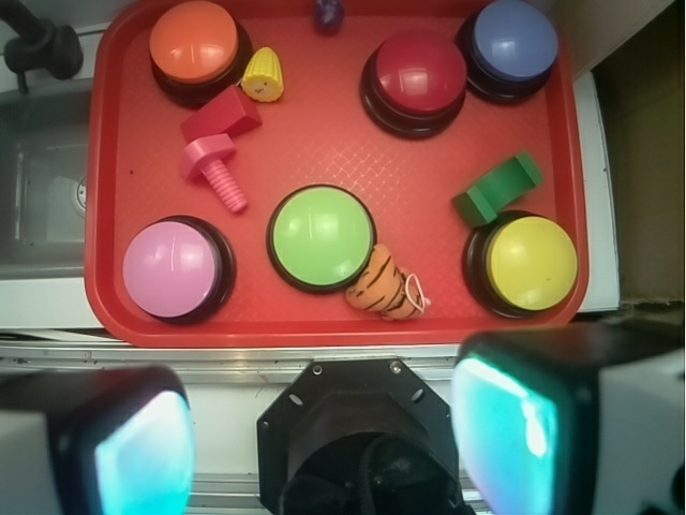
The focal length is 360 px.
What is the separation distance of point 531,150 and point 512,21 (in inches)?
4.20

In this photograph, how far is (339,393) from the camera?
0.26 m

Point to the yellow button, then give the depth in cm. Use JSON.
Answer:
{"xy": [533, 263], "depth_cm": 26.0}

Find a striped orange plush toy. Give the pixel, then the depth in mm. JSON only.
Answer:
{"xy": [384, 285], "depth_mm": 253}

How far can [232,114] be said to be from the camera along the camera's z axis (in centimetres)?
27.7

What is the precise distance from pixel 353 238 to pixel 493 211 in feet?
0.37

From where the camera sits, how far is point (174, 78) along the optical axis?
270mm

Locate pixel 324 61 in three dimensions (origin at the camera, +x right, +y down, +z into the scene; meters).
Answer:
(-0.001, -0.174, 0.300)

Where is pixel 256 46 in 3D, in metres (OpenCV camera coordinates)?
(-0.060, -0.188, 0.300)

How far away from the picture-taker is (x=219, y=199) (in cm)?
29.2

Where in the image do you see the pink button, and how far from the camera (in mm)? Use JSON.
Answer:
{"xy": [170, 269], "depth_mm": 257}

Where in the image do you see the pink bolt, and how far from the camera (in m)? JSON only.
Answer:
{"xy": [217, 171], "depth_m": 0.272}

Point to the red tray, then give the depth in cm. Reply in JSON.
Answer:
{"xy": [343, 162], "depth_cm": 29.6}

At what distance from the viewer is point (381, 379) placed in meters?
0.26

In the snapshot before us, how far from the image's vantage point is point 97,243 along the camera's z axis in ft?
0.92

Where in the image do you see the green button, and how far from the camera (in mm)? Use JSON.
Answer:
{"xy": [322, 235], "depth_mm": 258}

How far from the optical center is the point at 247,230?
0.29 meters

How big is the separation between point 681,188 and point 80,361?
0.51m

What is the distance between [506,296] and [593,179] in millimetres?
153

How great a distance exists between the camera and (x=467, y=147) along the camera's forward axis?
11.76 inches
